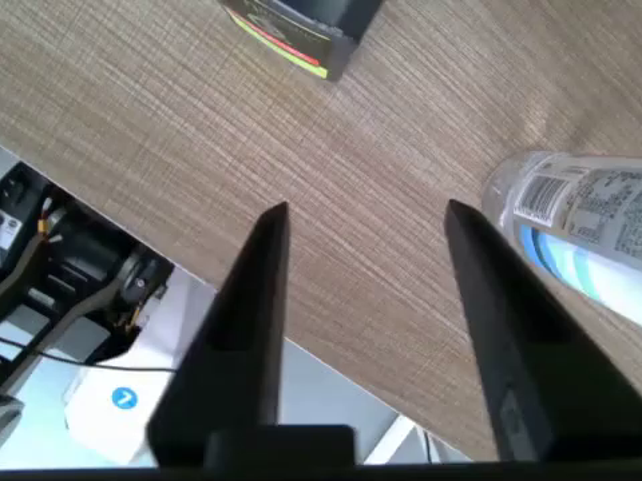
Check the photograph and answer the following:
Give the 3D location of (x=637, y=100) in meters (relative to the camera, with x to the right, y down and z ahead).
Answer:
(0.173, -0.077, 0.234)

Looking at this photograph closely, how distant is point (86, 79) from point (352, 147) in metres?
0.14

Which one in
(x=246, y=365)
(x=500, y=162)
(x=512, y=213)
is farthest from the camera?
(x=500, y=162)

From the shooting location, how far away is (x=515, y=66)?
0.749 ft

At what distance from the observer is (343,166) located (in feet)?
0.78

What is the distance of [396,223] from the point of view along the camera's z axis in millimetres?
245

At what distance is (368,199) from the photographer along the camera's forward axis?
24.1 centimetres

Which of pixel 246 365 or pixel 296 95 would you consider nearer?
pixel 246 365

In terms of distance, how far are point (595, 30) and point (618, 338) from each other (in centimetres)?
18.0

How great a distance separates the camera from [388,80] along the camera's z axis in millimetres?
228

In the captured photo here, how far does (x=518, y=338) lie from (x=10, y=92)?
25.7cm

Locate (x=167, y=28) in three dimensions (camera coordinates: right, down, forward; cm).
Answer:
(-7.6, -10.5, 21.8)

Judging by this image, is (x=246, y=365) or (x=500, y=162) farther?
(x=500, y=162)

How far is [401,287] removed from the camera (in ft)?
0.83

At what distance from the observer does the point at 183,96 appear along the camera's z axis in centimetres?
22.6

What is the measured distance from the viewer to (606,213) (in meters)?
0.14

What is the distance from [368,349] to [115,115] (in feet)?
0.62

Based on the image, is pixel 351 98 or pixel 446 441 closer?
pixel 351 98

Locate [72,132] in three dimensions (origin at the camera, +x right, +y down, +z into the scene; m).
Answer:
(-0.128, -0.056, 0.228)

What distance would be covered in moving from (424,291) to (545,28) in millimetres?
154

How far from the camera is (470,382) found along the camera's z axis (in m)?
0.27

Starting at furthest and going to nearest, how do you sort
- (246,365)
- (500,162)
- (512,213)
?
(500,162)
(512,213)
(246,365)

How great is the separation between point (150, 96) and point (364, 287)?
0.15m
